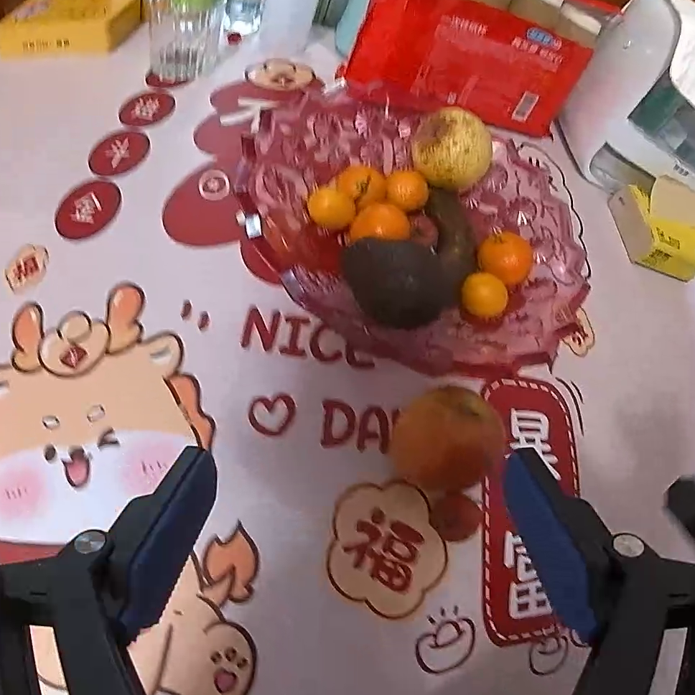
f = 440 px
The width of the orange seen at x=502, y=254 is 4 centimeters.
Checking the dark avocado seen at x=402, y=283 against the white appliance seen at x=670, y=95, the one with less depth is the dark avocado.
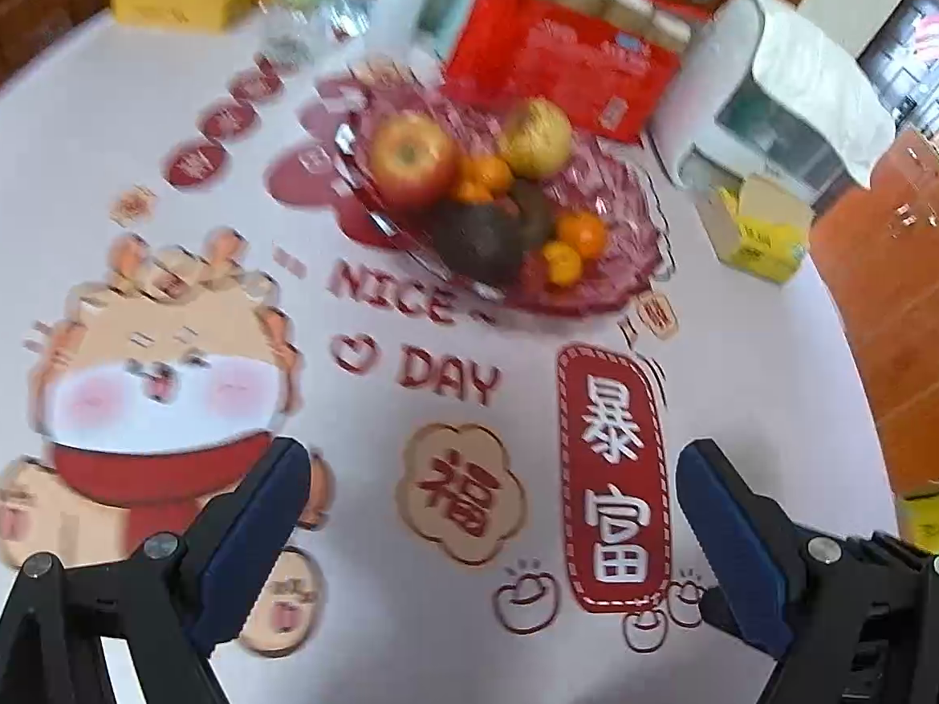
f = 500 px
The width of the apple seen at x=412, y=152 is 6 centimeters.
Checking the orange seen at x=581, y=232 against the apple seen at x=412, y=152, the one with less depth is the apple.
